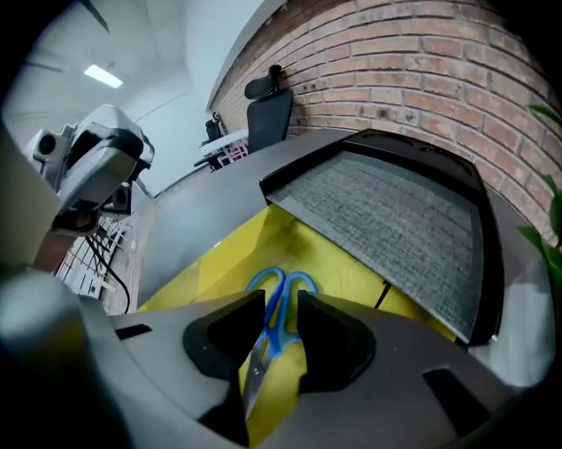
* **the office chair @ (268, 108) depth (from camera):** 0.600 m.
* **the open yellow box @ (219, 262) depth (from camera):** 0.130 m.
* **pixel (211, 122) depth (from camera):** 2.385 m.
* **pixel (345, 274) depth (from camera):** 0.114 m.
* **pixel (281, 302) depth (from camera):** 0.116 m.
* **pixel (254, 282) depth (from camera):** 0.130 m.
